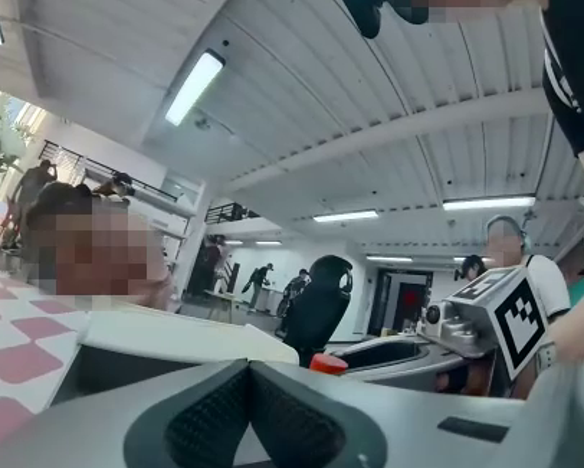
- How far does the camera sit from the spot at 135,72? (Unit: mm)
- 1794 millimeters
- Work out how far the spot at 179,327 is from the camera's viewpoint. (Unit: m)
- 0.235 meters
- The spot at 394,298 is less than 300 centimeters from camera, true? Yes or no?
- No
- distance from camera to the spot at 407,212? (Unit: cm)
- 402.2 centimeters
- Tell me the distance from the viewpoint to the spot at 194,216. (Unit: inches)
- 141.6 inches
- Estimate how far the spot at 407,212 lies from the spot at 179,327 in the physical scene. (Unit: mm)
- 4493 millimeters
